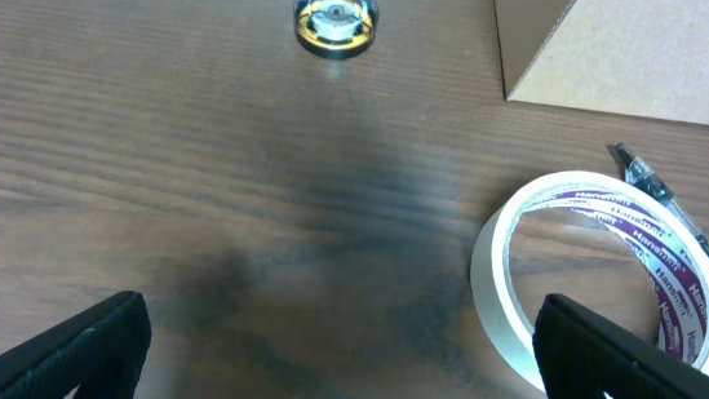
**Forward distance along the gripper's axis, fingertips to the tape roll at (581,191)? I need it in mm. Use a full sentence.**
The tape roll at (581,191) lies ahead of the gripper tips, along the gripper axis, by 88 mm.

**left/right distance from the fingertips to the tape roll at (581,191)
I need it in mm. Use a full sentence.**
The left-right offset of the tape roll at (581,191) with respect to the end effector is 106 mm right.

